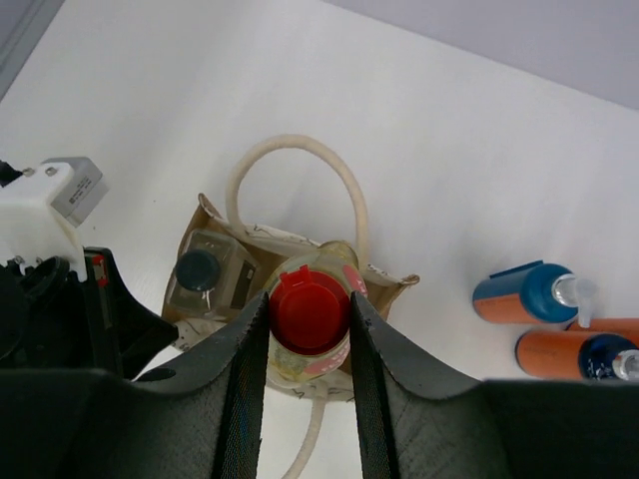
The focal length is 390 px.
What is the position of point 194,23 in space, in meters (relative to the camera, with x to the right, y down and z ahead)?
(-0.185, -0.325, 0.573)

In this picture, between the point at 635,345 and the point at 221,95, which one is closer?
the point at 635,345

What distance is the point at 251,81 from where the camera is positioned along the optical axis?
553mm

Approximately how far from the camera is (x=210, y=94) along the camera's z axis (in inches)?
21.66

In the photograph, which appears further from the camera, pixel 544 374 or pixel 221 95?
pixel 221 95

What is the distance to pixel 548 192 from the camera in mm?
514

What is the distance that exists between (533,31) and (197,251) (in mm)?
488

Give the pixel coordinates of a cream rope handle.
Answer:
(296, 142)

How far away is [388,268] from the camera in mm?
498

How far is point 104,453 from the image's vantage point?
3.9cm

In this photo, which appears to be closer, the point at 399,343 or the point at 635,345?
the point at 399,343

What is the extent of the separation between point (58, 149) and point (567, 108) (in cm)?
70.9

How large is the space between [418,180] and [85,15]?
1.804 feet

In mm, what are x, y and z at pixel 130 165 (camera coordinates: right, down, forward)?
(-258, -107, 531)

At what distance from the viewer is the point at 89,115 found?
0.55 m

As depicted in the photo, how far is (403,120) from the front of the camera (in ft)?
1.76

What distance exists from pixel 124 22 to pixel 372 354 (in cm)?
67.3

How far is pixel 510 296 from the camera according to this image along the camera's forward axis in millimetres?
385
